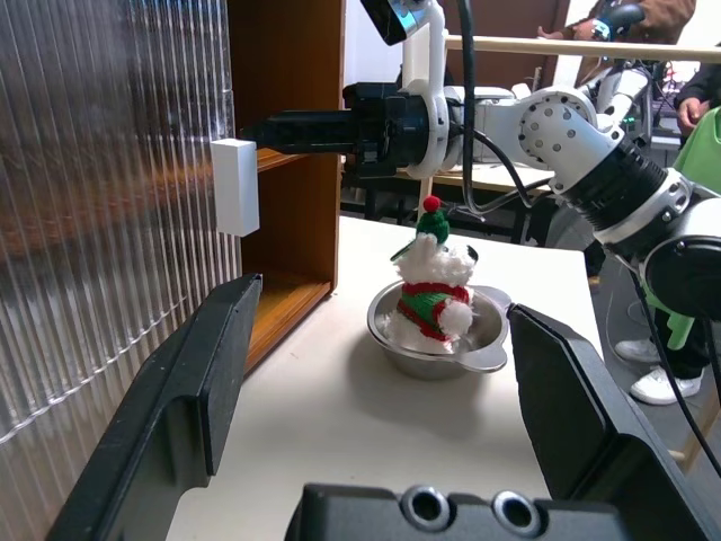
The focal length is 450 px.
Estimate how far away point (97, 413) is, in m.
0.22
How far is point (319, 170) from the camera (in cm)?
42.1
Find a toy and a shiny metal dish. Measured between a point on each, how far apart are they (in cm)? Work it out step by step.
Toy: at (432, 315), depth: about 35.5 cm
Shiny metal dish: at (479, 354), depth: about 34.4 cm
Difference in the image plane: about 4.6 cm
Depth difference = 35.5 - 34.4 = 1.1 cm
Distance = sqrt(difference in the image plane^2 + depth difference^2) = sqrt(4.6^2 + 1.1^2) = 4.7 cm
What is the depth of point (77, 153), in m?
0.18
